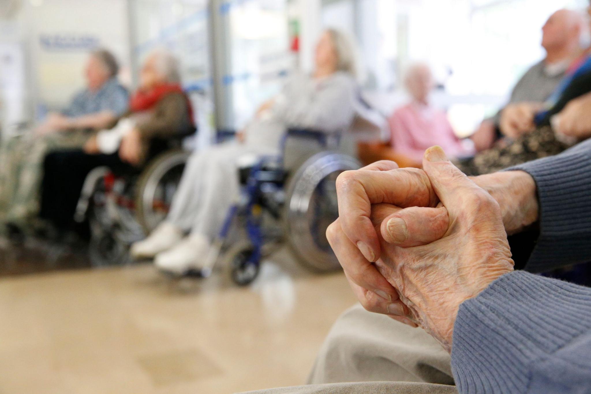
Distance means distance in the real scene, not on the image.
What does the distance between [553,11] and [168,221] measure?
211 centimetres

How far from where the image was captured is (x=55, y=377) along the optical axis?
166cm

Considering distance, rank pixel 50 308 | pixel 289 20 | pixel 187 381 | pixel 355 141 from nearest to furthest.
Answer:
pixel 187 381 → pixel 50 308 → pixel 355 141 → pixel 289 20

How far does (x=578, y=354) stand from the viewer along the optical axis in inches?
14.3

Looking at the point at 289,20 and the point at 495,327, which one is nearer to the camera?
the point at 495,327

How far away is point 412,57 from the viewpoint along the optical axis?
3568 mm

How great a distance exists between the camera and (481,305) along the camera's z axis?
0.46 m

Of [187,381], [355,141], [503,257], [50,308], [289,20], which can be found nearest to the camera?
[503,257]

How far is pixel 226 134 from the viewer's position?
3.62 meters

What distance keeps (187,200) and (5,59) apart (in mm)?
3768

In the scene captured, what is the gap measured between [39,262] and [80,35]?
9.84 feet

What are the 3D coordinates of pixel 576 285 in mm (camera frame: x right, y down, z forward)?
(256, 81, 473)

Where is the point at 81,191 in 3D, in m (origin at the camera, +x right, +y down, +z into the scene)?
(-1.39, -0.04, 3.38)

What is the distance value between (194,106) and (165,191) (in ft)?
5.70

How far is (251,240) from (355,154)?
34.6 inches

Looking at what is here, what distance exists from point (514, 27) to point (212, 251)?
193 centimetres

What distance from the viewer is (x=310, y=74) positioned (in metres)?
3.23

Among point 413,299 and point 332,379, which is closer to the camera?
point 413,299

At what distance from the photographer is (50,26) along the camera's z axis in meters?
5.36

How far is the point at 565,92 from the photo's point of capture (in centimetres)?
160

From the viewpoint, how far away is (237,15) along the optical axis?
4699 millimetres

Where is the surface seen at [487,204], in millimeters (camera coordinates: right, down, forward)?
(202, 8, 548)

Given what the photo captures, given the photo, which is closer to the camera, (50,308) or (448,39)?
(50,308)
